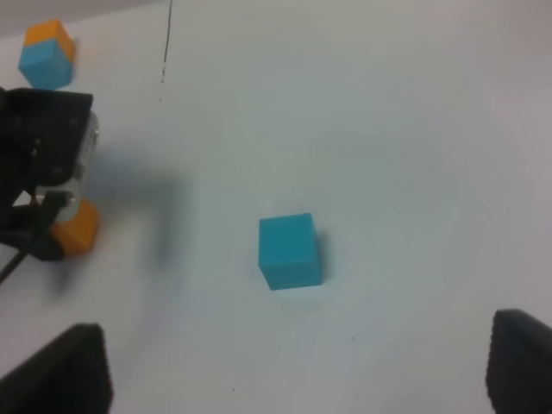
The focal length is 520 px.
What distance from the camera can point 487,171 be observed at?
429mm

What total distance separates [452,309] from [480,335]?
0.025 m

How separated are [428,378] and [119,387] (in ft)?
0.698

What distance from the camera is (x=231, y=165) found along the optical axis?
0.488 metres

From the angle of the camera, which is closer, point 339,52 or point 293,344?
point 293,344

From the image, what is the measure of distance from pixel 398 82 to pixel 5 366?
41.6 cm

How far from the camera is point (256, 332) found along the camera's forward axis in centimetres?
38.5

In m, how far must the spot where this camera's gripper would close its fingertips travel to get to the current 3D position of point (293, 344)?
0.264

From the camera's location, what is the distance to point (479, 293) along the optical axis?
0.370 meters

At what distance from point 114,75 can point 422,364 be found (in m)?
0.451

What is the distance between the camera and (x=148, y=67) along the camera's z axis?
598 millimetres

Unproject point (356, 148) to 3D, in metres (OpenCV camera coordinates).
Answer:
(0.070, -0.053, 0.470)

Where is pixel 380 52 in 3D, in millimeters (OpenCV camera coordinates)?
(105, -159, 540)

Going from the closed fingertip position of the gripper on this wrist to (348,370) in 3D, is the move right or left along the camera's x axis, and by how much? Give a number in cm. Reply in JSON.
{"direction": "right", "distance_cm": 4.5}

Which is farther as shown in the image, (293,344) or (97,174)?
(97,174)

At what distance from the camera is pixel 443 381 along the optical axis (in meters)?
0.341

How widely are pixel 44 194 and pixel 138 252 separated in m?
0.114

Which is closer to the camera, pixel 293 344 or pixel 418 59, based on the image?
pixel 293 344

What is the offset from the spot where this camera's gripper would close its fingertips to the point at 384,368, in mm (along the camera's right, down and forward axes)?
(68, 78, 233)

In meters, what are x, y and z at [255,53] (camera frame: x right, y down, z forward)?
(-0.024, -0.169, 0.578)

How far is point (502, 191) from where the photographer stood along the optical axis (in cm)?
41.5

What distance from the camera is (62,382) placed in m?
0.097

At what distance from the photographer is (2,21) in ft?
2.270

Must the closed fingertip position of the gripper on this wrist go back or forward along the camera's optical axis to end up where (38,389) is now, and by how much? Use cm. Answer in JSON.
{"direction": "back", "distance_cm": 3.1}

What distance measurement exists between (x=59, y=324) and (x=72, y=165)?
14.4cm
